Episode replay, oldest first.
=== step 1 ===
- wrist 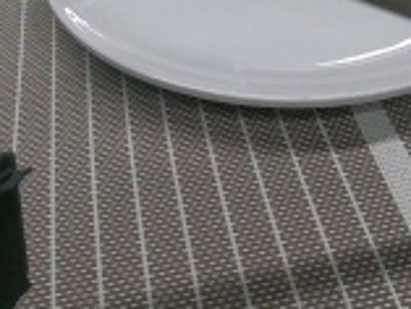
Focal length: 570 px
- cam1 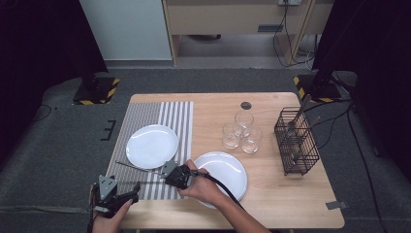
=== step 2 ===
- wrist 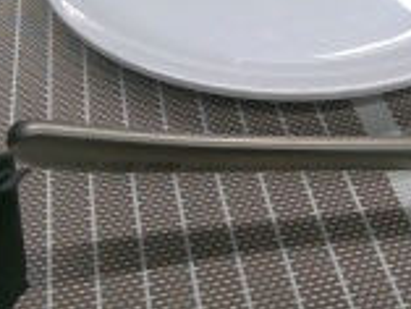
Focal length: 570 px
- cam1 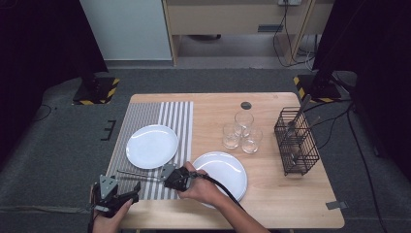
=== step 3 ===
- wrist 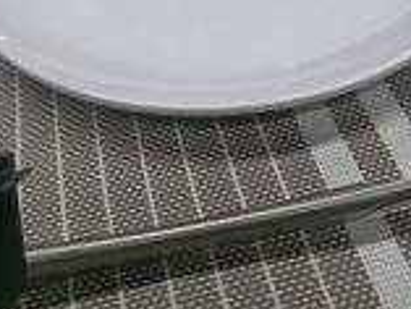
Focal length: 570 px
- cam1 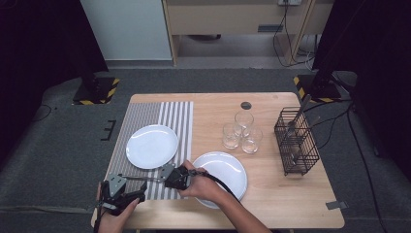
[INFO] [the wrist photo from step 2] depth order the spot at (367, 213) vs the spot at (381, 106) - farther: the spot at (381, 106)
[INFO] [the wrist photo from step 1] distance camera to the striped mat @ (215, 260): 160 mm
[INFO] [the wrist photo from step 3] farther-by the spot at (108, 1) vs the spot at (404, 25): 30 mm
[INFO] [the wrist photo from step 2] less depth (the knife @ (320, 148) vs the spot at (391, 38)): the knife @ (320, 148)
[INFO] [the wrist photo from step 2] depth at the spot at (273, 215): 164 mm
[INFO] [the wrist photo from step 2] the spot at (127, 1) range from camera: 221 mm
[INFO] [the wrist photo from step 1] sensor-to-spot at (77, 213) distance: 172 mm
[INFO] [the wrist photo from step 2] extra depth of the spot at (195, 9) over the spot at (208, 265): 64 mm
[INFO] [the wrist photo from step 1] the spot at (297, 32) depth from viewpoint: 213 mm
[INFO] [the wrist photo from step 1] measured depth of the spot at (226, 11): 224 mm
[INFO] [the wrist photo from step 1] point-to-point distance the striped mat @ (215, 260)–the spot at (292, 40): 93 mm
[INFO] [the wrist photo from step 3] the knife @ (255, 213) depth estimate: 157 mm
